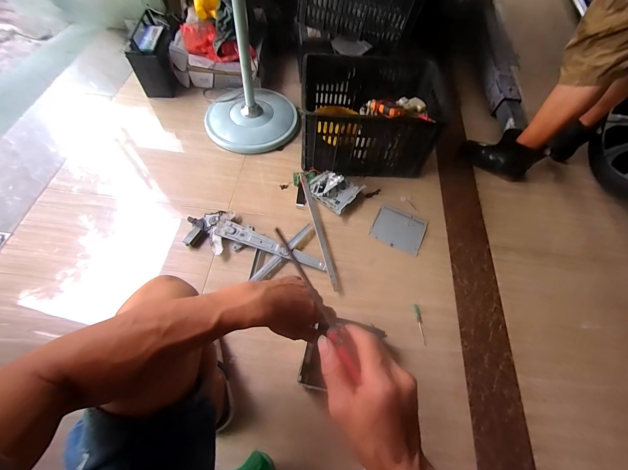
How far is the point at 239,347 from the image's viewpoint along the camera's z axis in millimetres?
796

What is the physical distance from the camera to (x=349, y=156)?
1.061m

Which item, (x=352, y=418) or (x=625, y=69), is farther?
(x=625, y=69)

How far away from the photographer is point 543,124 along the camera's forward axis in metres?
0.946

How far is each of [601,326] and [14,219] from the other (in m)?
2.093

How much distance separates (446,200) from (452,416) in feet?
2.352

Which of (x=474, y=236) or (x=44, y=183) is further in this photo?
(x=44, y=183)

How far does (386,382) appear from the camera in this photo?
0.780 ft

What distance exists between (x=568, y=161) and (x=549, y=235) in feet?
1.087

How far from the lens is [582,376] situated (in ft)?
2.666

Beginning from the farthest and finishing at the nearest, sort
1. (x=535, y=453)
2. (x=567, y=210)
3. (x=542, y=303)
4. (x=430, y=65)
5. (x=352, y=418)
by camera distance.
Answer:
(x=567, y=210)
(x=430, y=65)
(x=542, y=303)
(x=535, y=453)
(x=352, y=418)

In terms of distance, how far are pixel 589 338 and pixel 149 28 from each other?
214.2 cm

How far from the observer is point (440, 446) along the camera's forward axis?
703mm

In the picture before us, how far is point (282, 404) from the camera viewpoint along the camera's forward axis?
0.754 metres

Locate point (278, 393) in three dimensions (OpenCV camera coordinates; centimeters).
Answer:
(-9.6, 43.2, 76.4)

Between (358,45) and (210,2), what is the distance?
72.8 cm

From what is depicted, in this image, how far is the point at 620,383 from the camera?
79.6 centimetres

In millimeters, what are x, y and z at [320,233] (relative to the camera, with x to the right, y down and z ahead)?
(22, -4, 965)

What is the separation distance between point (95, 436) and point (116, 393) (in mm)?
76

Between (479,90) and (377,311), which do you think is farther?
(479,90)

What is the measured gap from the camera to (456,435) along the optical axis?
0.718 metres

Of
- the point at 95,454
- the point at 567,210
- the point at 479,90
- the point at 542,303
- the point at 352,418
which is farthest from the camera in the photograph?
the point at 479,90

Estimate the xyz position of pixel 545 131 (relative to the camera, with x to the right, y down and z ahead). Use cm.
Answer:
(78.8, -35.2, 95.4)
